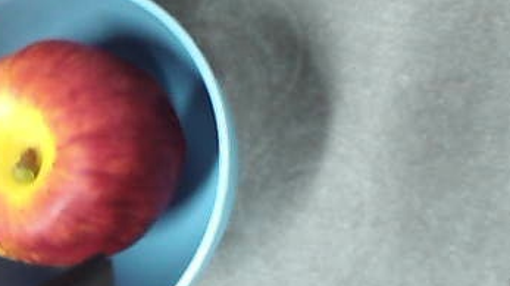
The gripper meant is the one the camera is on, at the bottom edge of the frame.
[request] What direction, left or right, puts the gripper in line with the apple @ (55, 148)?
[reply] left
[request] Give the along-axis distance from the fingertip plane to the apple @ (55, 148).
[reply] 2.8 in
